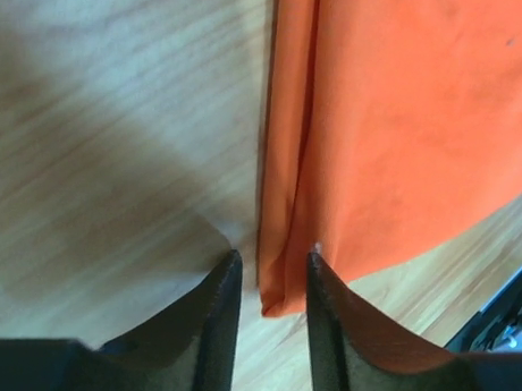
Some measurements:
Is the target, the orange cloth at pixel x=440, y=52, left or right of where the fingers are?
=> From what I can see, right.
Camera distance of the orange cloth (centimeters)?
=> Depth: 15.3 centimeters.
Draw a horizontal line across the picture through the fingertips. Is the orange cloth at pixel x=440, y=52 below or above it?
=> The orange cloth at pixel x=440, y=52 appears above the fingertips in the picture.
